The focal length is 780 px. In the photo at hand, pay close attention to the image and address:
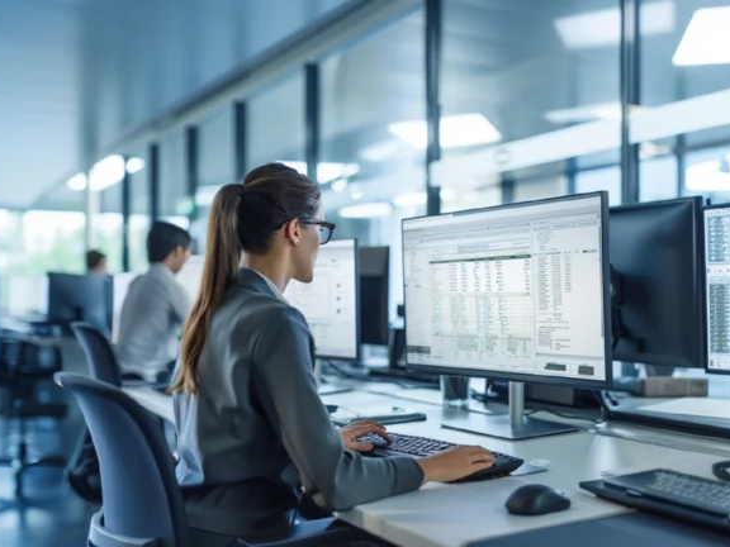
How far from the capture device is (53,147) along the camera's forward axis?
960 centimetres

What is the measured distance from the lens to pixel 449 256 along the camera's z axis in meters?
1.97

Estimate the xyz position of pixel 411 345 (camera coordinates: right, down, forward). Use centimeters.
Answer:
(13, 20, 212)

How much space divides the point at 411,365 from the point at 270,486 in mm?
744

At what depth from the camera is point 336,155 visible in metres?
5.89

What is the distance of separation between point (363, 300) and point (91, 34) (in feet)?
11.4

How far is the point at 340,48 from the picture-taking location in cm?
553

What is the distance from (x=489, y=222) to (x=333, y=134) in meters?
4.21

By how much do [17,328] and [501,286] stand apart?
697 cm

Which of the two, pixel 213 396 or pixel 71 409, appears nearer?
pixel 213 396

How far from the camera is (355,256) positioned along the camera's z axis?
252 centimetres

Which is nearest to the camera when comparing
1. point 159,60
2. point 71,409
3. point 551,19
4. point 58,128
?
point 551,19

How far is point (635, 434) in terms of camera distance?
1819 mm

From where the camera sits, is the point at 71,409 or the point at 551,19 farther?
the point at 71,409

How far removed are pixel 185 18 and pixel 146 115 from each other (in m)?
3.33

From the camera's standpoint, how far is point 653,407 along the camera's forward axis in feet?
6.76

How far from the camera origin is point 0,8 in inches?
189

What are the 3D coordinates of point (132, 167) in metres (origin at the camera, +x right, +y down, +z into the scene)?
(-3.01, -1.37, 10.28)

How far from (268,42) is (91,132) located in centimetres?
386

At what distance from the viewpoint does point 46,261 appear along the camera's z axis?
11.7 metres

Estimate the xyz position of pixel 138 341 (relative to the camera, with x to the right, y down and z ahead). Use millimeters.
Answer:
(-1035, 311, 3635)

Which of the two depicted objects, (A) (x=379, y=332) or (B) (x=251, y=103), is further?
(B) (x=251, y=103)

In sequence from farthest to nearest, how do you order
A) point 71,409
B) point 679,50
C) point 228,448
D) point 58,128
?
point 58,128, point 71,409, point 679,50, point 228,448
